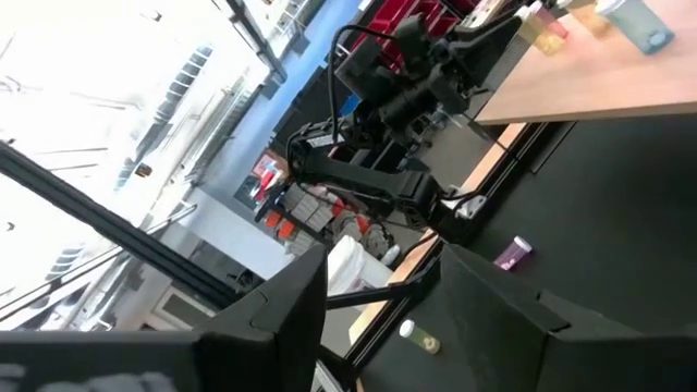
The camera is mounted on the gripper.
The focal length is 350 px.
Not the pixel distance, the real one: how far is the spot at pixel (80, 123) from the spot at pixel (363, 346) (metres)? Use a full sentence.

Between the spot at pixel (80, 123) and the spot at pixel (363, 346), the distance is 3.75 meters.

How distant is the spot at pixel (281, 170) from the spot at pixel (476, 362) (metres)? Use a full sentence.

The 3D distance between the spot at pixel (476, 362) and the spot at pixel (281, 170) comes to 3.30 meters.

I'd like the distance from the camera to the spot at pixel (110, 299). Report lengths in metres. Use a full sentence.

In camera coordinates, the spot at pixel (110, 299) has a depth of 4.40 meters.

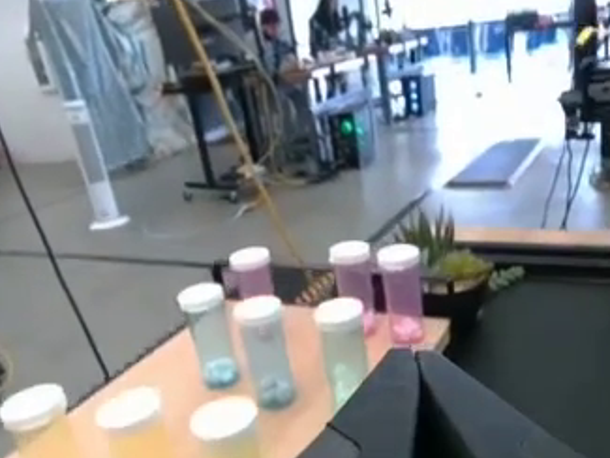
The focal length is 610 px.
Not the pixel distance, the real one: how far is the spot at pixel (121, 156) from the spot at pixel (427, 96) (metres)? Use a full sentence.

Between the spot at pixel (121, 156) and the spot at pixel (427, 96), the distance is 2.78 meters.

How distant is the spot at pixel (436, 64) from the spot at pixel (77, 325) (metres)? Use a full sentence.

The 3D distance between the spot at pixel (77, 325) and the spot at pixel (436, 64) comes to 3.90 meters.

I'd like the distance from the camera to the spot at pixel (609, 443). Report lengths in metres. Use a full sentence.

In camera coordinates, the spot at pixel (609, 443) has a depth of 0.46 meters.

